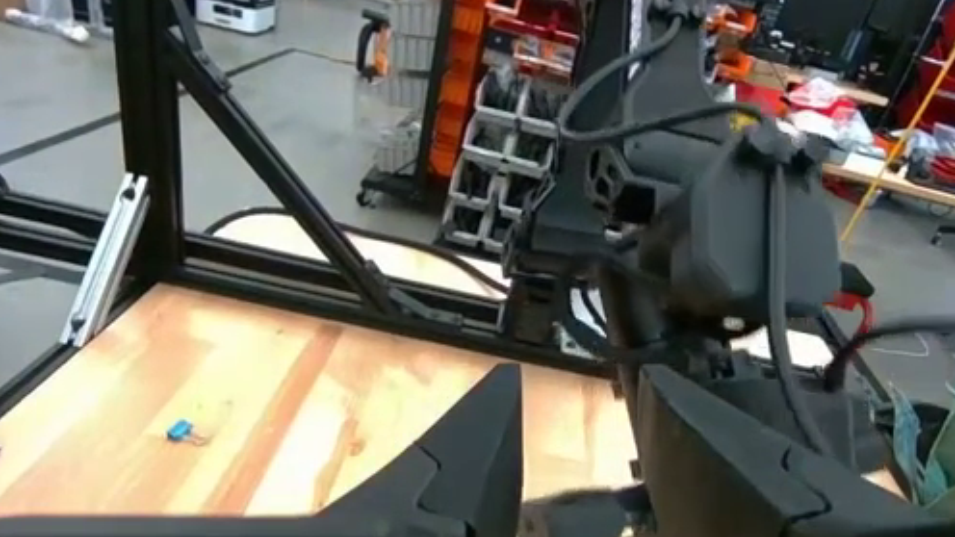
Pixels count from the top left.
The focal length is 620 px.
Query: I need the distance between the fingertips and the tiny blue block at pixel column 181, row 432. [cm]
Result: 42.4
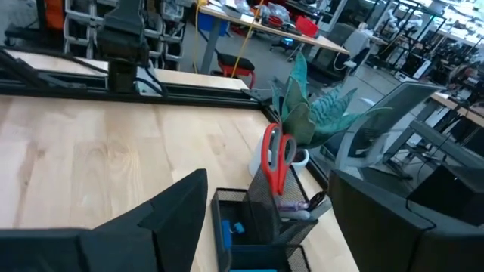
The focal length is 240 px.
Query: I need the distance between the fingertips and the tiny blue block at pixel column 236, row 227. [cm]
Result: 27.6
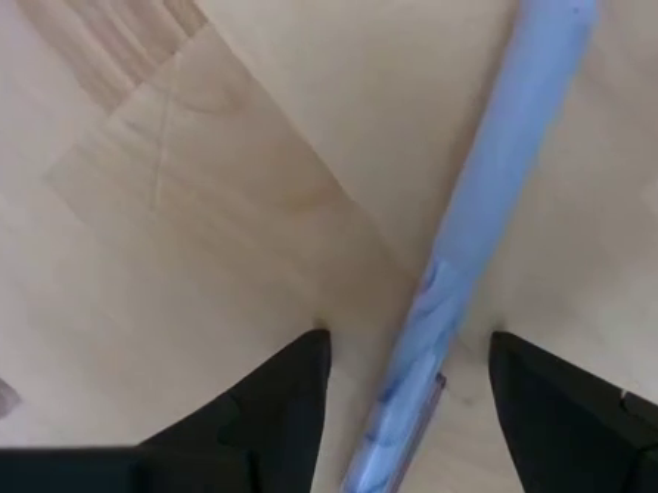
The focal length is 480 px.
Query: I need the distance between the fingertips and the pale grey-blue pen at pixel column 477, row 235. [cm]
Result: 3.3
